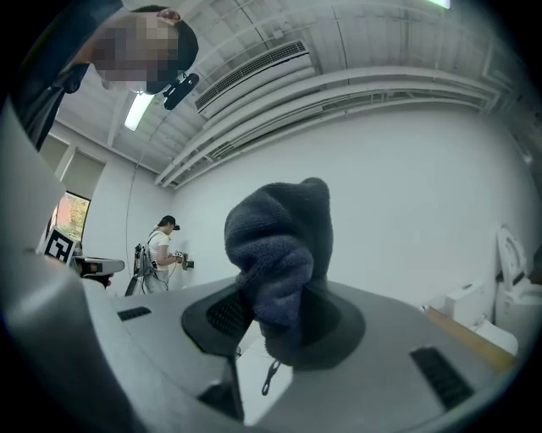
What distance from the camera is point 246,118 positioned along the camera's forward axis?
1.208m

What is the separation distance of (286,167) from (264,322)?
1.302 metres

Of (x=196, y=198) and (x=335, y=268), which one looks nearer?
(x=335, y=268)

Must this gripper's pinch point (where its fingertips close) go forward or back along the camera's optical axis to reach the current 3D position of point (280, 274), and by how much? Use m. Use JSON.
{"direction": "back", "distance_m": 0.028}

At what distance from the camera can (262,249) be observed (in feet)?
0.251

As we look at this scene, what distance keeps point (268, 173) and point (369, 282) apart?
4.340ft

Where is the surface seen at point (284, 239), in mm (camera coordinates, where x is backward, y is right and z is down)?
(-80, 6, 17)

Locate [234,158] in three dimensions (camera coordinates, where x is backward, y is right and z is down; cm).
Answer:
(-168.7, -56.7, -77.8)

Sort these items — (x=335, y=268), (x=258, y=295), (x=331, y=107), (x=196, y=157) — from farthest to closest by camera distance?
(x=196, y=157) > (x=331, y=107) > (x=335, y=268) > (x=258, y=295)

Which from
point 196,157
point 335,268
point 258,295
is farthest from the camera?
point 196,157

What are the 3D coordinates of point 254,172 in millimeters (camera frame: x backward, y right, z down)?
(-1433, -229, -480)

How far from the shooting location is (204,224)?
1596 mm

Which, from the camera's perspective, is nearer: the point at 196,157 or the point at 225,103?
the point at 225,103

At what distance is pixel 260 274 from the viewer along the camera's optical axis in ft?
0.254

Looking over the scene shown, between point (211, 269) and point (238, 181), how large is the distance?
1.106 meters

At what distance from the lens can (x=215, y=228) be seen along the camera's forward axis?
147.6 centimetres

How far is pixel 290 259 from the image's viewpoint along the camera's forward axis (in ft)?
0.256

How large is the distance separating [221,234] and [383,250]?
1.528 meters

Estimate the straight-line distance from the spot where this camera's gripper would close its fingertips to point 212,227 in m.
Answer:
1.594

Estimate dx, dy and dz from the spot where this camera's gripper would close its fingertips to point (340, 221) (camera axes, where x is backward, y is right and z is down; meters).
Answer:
(-0.799, 0.505, 0.006)

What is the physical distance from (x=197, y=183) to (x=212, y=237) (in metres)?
1.093

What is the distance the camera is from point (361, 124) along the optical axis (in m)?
1.004

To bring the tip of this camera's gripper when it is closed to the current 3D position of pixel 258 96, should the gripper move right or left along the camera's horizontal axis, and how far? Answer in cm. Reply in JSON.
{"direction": "left", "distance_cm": 14.5}

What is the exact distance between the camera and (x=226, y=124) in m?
1.172

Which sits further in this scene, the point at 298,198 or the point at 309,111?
the point at 309,111

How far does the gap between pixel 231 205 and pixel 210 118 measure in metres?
1.070

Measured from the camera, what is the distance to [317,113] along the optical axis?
3.837 feet
